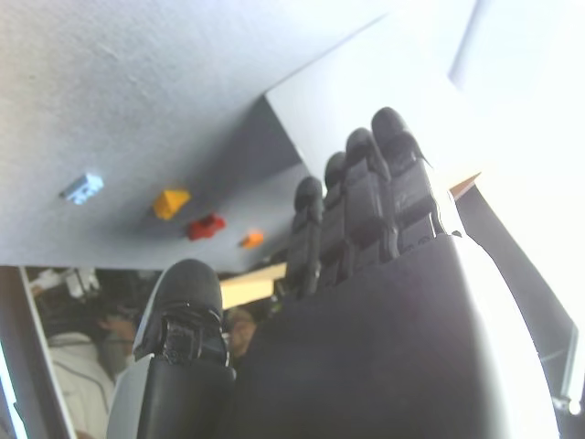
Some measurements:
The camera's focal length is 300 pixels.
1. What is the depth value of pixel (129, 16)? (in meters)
0.18
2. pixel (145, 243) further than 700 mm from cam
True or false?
false
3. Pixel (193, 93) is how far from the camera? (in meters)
0.25
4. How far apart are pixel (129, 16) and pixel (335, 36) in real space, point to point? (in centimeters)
17
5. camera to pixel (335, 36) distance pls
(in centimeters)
27
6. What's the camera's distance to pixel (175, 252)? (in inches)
21
